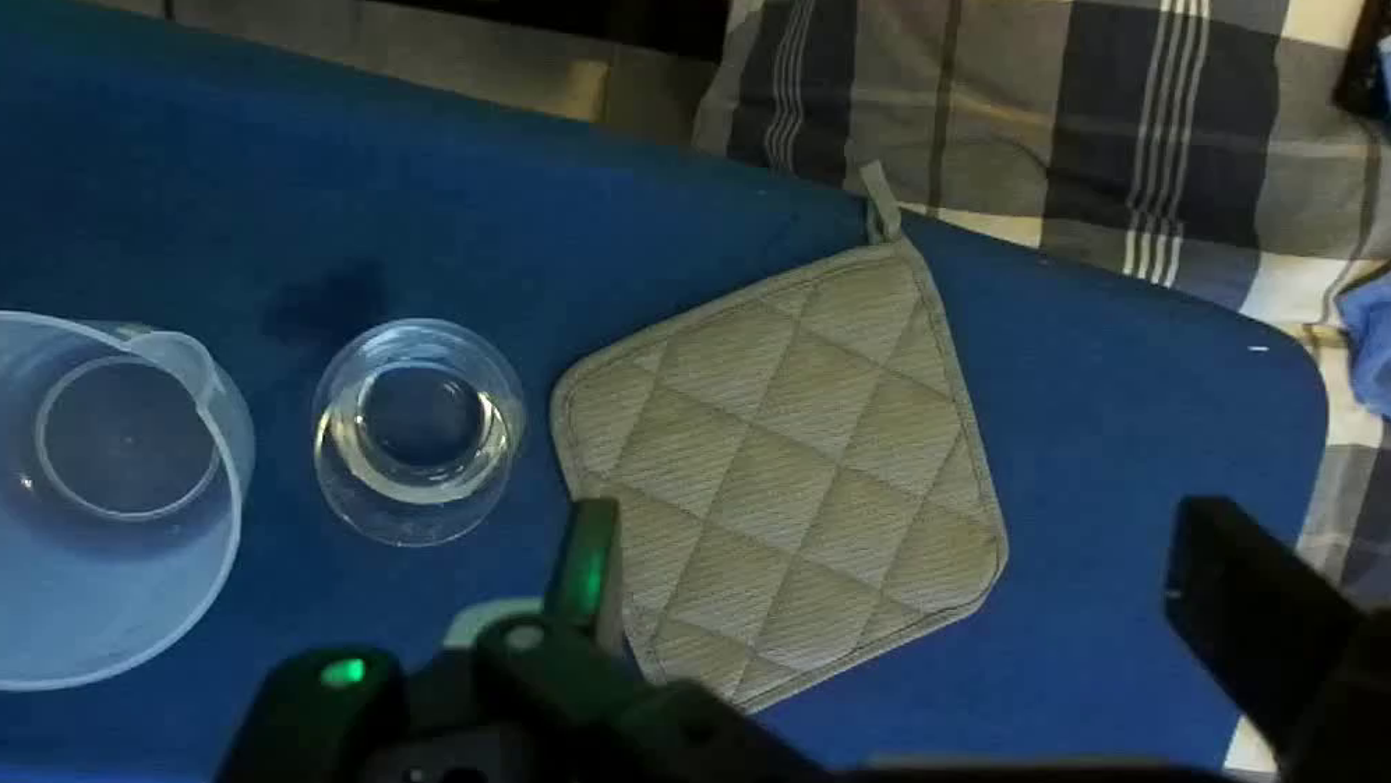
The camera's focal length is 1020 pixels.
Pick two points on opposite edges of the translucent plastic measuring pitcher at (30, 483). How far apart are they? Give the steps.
True size: about 13.3 cm
Edge pixels: (30, 316), (30, 690)
Size in pixels = 690 - 316 = 374 px
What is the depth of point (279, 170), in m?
0.45
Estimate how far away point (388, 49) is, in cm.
124.5
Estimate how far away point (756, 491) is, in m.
0.52
